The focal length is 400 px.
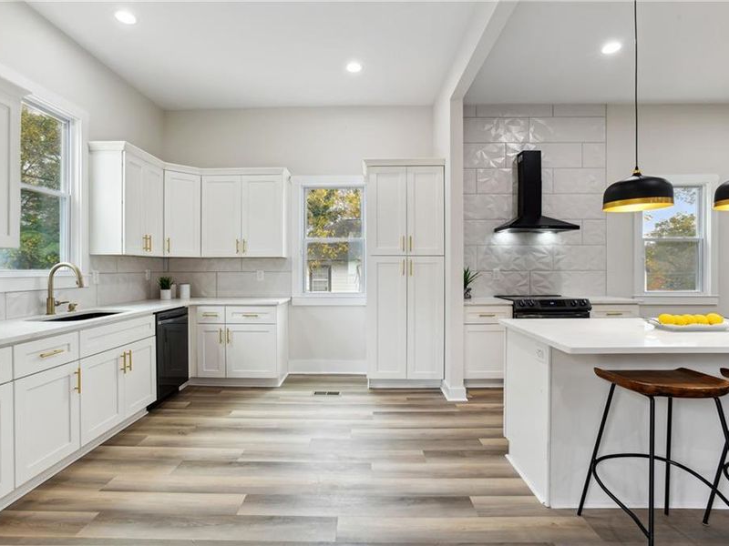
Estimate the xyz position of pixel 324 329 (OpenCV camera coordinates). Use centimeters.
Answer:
(-47, 67, 463)

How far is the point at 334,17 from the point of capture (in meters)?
2.95

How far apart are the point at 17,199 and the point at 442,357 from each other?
3.48 meters

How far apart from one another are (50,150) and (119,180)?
51 cm

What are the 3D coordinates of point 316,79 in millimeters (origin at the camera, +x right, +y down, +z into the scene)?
(-481, -1927, 3921)

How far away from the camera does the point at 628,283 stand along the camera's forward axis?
4.63m

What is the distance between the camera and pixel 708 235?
4613 millimetres

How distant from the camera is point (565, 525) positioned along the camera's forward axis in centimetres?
191

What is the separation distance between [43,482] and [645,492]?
10.7 feet

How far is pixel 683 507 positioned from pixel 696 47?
3.68m

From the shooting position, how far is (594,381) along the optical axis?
2021 millimetres

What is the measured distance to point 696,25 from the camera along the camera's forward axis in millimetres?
3165

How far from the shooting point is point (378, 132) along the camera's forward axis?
458 cm

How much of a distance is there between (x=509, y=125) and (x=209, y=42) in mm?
3266

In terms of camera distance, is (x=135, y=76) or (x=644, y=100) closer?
(x=135, y=76)

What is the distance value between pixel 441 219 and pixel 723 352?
2.46 m

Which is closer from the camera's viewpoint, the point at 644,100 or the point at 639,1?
the point at 639,1

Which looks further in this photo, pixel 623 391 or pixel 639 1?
pixel 639 1

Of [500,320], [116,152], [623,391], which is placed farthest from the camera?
[116,152]

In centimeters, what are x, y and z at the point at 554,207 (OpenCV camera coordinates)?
(219, -75, 463)

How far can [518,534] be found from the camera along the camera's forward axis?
184 cm

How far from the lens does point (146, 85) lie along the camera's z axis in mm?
3991

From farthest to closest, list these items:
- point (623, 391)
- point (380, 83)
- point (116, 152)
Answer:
point (380, 83) > point (116, 152) > point (623, 391)
